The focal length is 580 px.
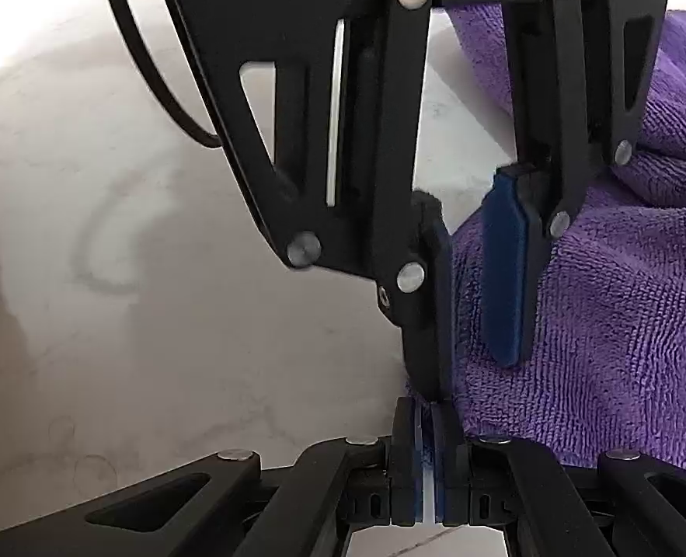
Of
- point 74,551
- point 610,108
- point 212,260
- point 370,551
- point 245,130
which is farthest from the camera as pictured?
point 212,260

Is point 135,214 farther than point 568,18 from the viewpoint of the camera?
Yes

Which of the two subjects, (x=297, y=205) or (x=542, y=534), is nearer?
(x=542, y=534)

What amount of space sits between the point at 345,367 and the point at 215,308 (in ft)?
0.158

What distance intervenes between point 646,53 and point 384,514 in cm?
11.5

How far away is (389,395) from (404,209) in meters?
0.083

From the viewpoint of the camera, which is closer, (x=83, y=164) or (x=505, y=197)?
(x=505, y=197)

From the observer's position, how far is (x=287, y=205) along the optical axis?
102 mm

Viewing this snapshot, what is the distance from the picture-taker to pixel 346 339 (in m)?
0.187

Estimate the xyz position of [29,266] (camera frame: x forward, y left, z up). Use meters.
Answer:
(0.200, 0.121, 0.005)

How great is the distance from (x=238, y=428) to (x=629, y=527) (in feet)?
0.408

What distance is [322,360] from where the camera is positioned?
183 mm

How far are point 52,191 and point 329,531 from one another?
20.1cm

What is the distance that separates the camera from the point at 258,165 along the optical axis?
0.097 metres

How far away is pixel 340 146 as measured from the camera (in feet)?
0.335

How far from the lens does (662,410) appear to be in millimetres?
149

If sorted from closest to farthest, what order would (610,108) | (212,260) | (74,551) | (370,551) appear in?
(74,551), (610,108), (370,551), (212,260)

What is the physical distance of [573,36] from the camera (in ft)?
0.345

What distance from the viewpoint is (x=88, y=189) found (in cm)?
22.0

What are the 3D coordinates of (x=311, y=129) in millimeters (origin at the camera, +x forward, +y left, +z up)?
(98, 6, 26)

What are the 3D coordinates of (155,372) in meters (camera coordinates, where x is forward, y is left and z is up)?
(0.179, 0.061, -0.030)

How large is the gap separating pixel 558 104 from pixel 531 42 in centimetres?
1.4

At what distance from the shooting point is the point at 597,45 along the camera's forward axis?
11.2 centimetres
